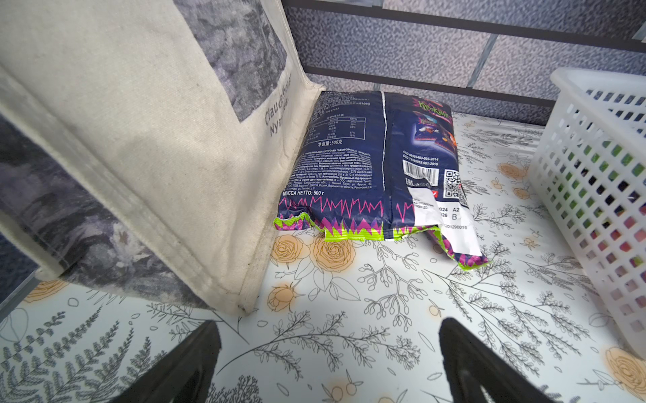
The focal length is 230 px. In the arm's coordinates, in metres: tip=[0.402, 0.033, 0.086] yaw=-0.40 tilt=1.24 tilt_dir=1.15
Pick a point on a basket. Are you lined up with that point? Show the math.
Basket: at (588, 163)
Where the gripper would land if lowered vertically: (319, 366)
Error right in the image ~ 0.222 m
Error up in the image ~ 0.123 m
Image right, in the arm's axes = (cos(yaw), sin(yaw)) = (cos(-0.40), sin(-0.40)) = (0.921, -0.389)
Image up, in the arm's axes = (-sin(yaw), cos(yaw)) = (0.389, 0.921)
Move = error right * image right + error up * image up = 0.222 * (0.921, -0.389) + 0.123 * (0.389, 0.921) = (0.252, 0.027) m
New position = tip + move = (0.402, 0.033) + (0.252, 0.027) = (0.654, 0.060) m
Distance to move = sqrt(0.252**2 + 0.027**2) = 0.253 m
Lined up (within 0.02 m)? 0.253 >= 0.02, so no
